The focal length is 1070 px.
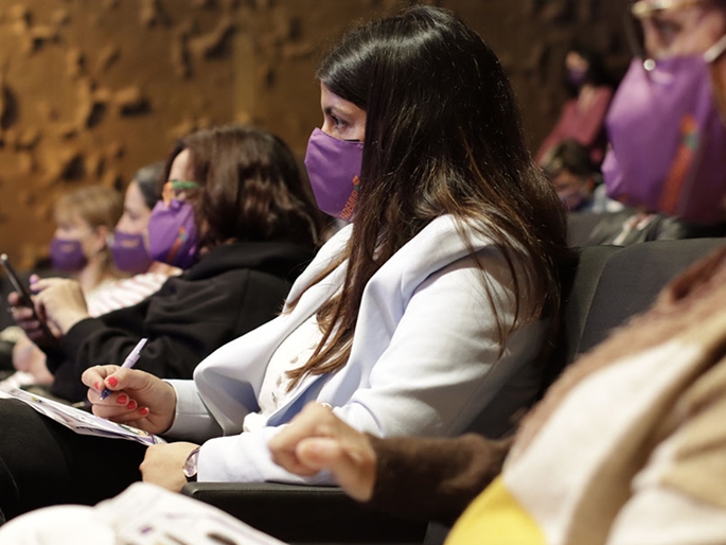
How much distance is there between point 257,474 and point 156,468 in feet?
0.76

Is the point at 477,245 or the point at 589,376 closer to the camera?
the point at 589,376

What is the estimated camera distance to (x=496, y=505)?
92 cm

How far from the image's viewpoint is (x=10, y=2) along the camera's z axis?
6.11 meters

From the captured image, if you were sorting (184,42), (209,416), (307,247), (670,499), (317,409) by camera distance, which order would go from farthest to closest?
(184,42), (307,247), (209,416), (317,409), (670,499)

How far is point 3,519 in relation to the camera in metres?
1.67

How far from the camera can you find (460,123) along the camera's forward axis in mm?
1679

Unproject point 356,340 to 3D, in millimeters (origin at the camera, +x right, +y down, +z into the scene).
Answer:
(-10, 106, 1656)

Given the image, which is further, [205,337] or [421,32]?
[205,337]

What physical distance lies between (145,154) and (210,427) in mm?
4609

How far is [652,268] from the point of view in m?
1.52

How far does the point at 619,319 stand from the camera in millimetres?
1509

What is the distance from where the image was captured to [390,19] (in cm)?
176

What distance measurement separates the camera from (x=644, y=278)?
1.52 meters

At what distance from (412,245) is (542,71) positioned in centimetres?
579

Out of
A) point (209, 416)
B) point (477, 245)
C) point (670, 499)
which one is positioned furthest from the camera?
point (209, 416)

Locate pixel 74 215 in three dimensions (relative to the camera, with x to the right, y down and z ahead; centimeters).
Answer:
(-108, -21, 403)

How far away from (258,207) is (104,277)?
60.1 inches

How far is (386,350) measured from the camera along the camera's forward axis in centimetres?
159

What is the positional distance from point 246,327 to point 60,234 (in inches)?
72.6

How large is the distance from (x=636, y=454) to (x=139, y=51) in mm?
5912

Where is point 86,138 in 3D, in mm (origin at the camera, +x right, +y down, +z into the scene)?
(-1631, -791, 6310)

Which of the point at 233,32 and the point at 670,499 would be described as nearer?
the point at 670,499
